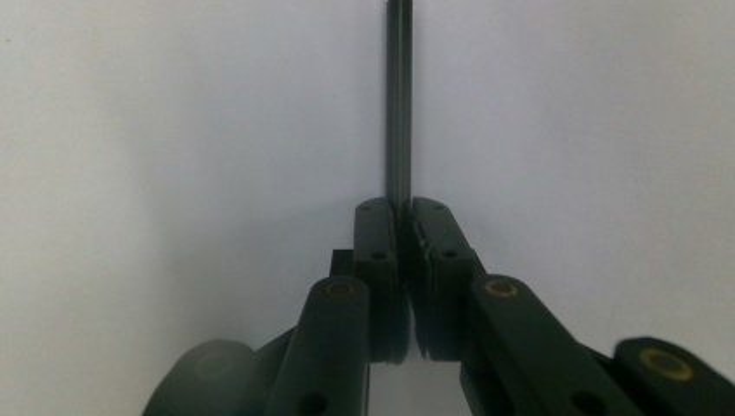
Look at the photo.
The z-distance from the camera to the spot at x=503, y=104 is 4.4 inches.
The distance from the camera to the spot at x=357, y=129 is 4.4 inches.
Along the camera's viewing axis, the spot at x=716, y=193 is 4.4 inches out.
The spot at x=416, y=226 and the spot at x=503, y=104 sit about 2.0 inches from each other.
Comparing the spot at x=94, y=347 with the spot at x=416, y=226, the nearer to the camera is the spot at x=416, y=226.
The distance from the camera to the spot at x=123, y=172 is 4.4 inches.
The spot at x=94, y=347 and the spot at x=357, y=129 are 4.1 inches apart.
